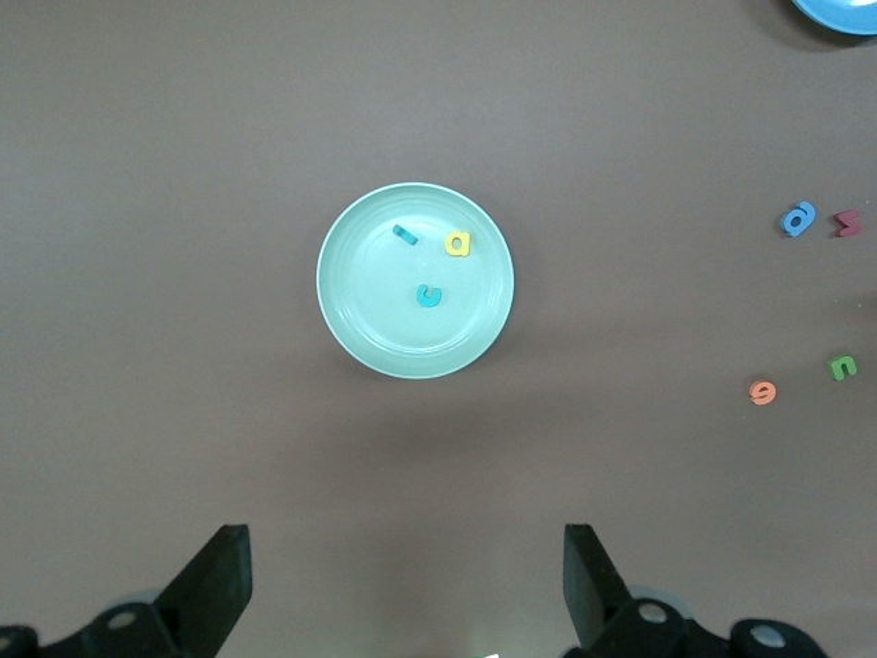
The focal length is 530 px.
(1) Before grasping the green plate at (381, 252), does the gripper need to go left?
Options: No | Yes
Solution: Yes
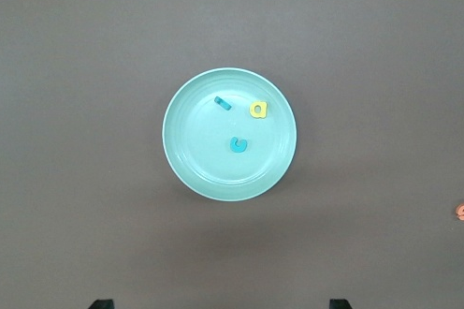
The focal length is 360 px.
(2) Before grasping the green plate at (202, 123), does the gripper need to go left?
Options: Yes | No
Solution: Yes
